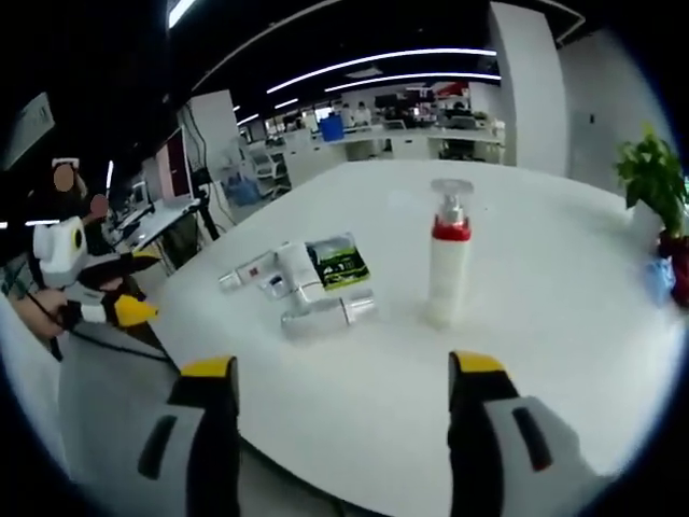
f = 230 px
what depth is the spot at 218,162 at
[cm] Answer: 383.3 cm.
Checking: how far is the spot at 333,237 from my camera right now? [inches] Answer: 18.8 in.
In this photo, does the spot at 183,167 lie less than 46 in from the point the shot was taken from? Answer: Yes.
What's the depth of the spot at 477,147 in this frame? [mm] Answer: 2471 mm.
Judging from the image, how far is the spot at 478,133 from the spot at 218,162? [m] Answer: 4.649 m.
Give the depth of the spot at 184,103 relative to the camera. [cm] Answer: 296.2 cm.
